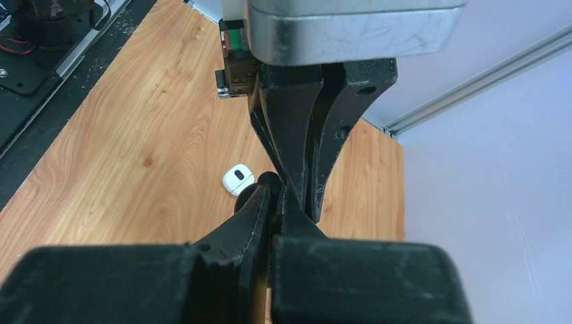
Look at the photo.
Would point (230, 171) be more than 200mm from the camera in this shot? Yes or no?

yes

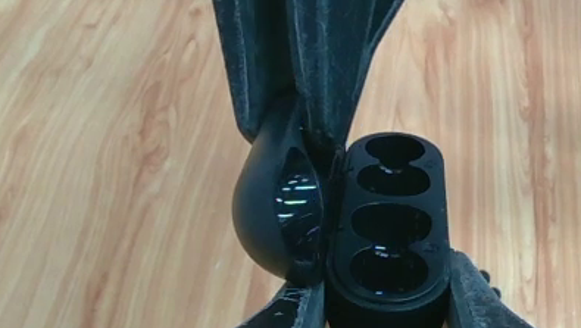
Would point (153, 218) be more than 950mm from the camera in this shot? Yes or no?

no

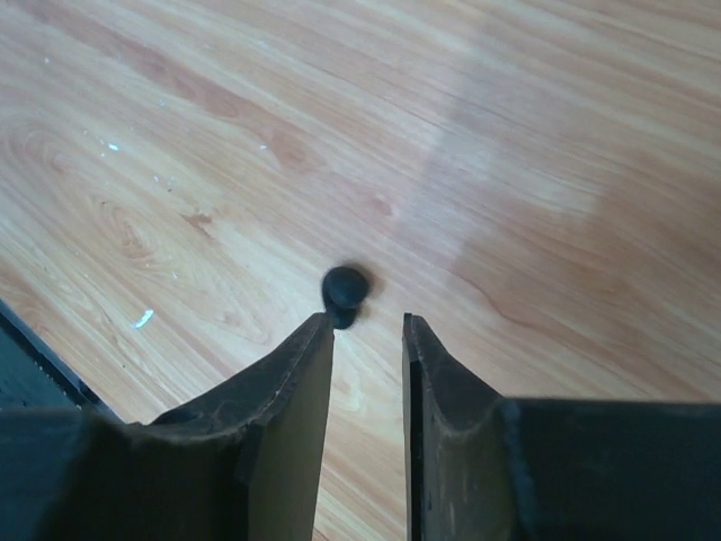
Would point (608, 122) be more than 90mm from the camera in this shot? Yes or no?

yes

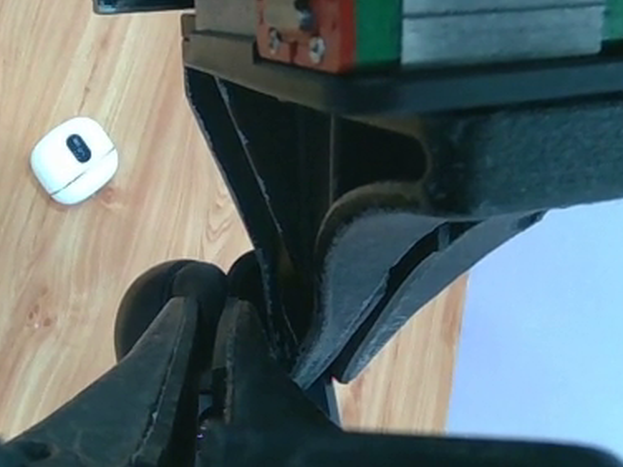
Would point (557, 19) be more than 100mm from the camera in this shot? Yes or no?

no

